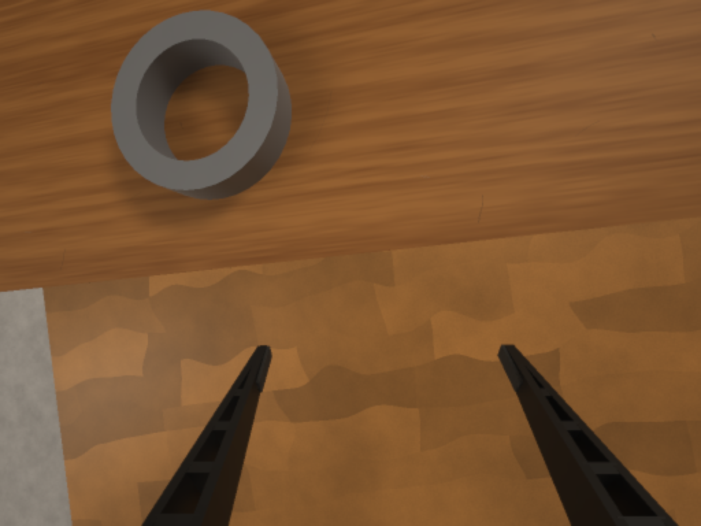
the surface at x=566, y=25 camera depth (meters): 0.18
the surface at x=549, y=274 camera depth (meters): 0.18
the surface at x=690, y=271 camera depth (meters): 0.17
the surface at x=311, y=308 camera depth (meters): 0.20
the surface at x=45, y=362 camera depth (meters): 1.09
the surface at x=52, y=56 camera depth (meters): 0.24
